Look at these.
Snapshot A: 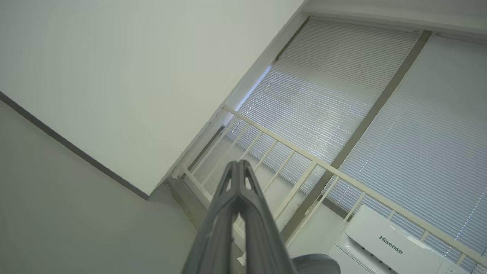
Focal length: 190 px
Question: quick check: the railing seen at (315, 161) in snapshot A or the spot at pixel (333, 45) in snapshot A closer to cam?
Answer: The railing seen at (315, 161) in snapshot A

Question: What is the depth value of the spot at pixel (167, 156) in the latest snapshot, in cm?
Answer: Roughly 115.5 cm

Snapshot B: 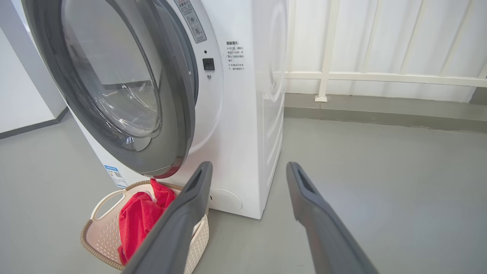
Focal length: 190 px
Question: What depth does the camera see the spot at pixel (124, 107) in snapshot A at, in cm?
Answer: Roughly 107.1 cm

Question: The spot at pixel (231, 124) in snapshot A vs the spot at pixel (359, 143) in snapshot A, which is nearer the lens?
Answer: The spot at pixel (359, 143) in snapshot A

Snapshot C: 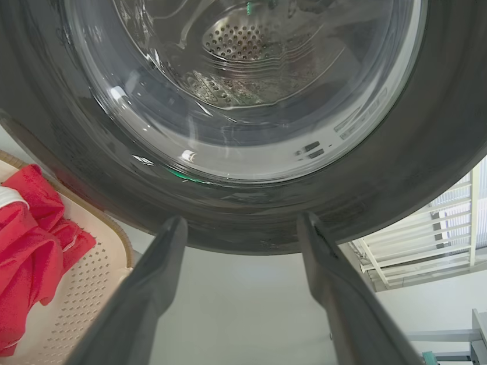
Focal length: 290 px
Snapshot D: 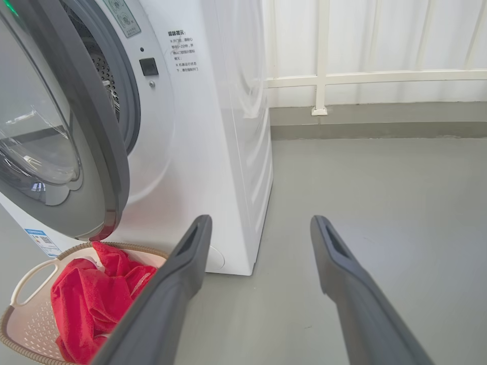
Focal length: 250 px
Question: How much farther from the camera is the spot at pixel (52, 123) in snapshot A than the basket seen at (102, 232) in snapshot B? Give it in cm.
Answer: 55.6 cm

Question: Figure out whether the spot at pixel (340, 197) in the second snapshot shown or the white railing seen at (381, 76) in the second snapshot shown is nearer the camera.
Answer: The spot at pixel (340, 197) in the second snapshot shown

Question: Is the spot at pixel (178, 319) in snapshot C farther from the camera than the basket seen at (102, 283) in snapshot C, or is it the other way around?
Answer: The spot at pixel (178, 319) in snapshot C

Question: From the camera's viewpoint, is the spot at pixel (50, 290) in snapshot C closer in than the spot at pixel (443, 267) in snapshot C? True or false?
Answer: True

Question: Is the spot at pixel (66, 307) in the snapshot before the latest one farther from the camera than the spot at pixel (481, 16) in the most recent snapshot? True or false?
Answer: False

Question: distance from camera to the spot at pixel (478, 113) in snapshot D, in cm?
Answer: Roughly 89.3 cm

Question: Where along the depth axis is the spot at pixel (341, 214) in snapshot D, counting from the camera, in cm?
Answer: Roughly 66.4 cm

